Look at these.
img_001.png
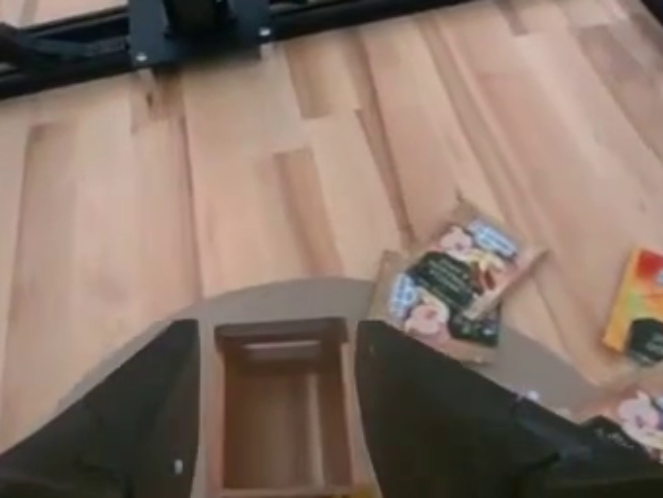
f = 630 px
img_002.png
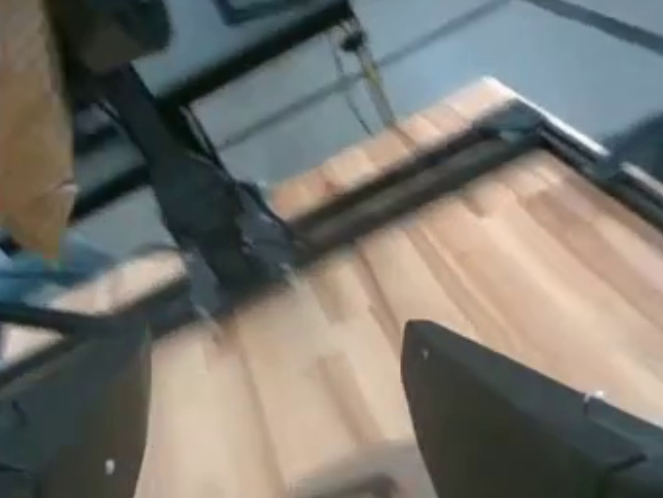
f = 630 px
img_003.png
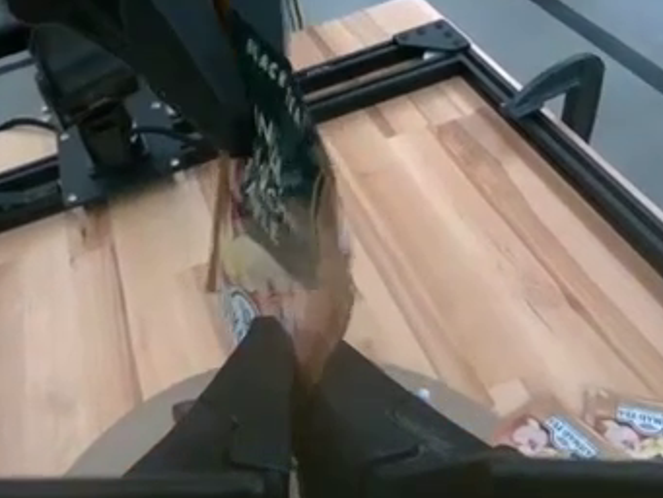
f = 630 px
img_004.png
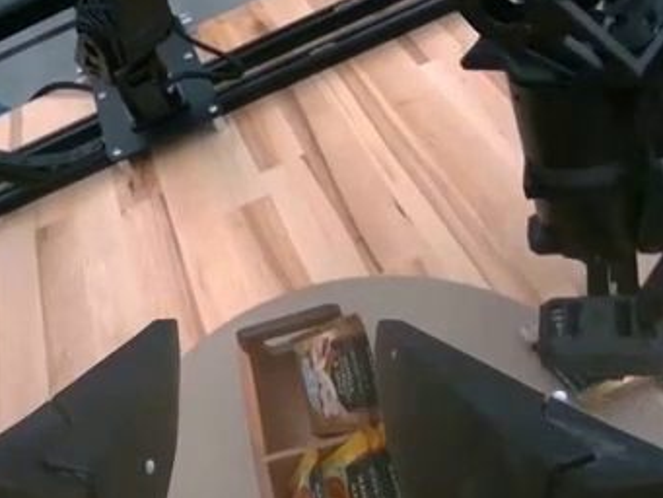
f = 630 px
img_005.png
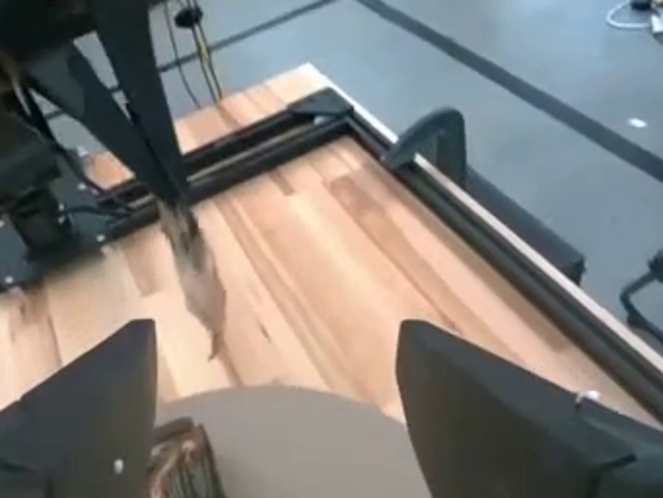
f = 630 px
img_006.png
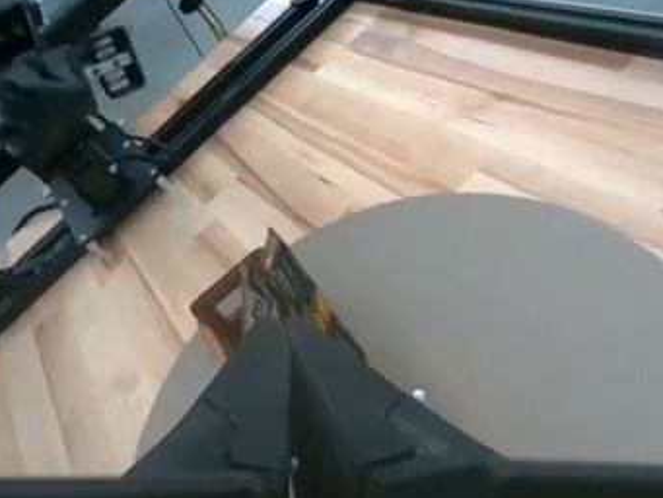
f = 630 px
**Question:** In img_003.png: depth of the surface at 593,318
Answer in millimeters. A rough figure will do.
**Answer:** 479

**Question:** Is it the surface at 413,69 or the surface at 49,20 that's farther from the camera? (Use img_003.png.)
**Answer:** surface at 413,69

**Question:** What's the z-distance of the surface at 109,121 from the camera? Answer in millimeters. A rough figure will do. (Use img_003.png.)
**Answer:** 573

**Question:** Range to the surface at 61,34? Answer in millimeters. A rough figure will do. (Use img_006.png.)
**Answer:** 884

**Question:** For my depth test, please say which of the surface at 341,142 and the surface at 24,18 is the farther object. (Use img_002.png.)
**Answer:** surface at 341,142

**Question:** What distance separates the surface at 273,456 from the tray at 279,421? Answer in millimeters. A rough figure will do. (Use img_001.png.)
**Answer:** 20

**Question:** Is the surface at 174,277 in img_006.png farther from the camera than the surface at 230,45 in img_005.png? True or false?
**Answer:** False.

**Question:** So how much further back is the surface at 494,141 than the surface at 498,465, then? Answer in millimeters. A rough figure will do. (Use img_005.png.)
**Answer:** 1965

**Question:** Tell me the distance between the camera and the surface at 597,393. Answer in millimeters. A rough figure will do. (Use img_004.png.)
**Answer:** 414

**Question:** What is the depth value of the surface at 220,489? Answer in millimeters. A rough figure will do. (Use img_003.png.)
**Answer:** 34

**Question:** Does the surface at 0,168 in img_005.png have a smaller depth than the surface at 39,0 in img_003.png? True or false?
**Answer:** False.

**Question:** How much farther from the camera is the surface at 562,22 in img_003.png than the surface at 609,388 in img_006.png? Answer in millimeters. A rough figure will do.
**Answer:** 1874

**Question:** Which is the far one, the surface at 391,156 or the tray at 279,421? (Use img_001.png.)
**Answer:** surface at 391,156

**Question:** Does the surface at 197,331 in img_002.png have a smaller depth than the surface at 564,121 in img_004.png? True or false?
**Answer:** False.

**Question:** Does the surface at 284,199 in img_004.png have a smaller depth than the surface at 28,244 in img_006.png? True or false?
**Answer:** True.

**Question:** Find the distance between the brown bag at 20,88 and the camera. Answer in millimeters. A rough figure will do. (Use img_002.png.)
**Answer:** 141

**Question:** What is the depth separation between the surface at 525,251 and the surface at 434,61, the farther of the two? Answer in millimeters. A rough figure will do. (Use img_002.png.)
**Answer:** 2094

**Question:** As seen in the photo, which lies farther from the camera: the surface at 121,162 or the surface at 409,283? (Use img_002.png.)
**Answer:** surface at 121,162

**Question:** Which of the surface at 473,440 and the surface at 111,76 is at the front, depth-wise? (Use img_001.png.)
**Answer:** surface at 473,440

